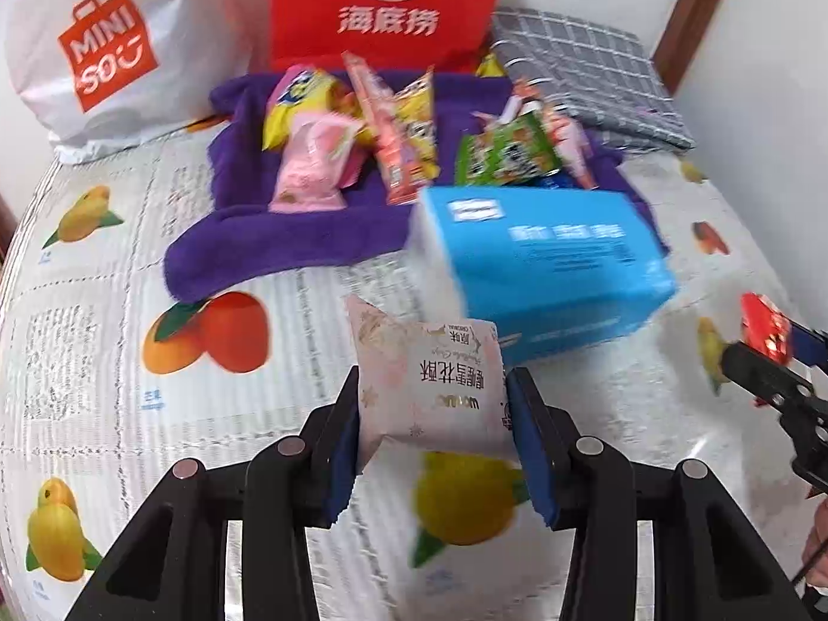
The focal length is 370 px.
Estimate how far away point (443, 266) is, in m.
0.164
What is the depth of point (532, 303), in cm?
16.0
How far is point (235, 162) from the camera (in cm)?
20.9
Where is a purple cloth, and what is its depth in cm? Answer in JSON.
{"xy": [244, 241], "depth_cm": 17.9}
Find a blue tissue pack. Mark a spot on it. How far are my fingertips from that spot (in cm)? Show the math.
Where the fingertips would meet: at (438, 378), depth ≈ 13.1 cm
Blue tissue pack: at (566, 268), depth ≈ 17.5 cm
Forward = object depth − fingertip depth = 17.5 − 13.1 = 4.4 cm
Right of the fingertips ≈ 6.3 cm
Down from the fingertips ≈ -4.2 cm
Total distance = √(forward² + right² + down²) = √(4.4² + 6.3² + (-4.2)²) = 8.8 cm
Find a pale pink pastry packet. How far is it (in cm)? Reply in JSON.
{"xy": [430, 381], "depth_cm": 9.5}
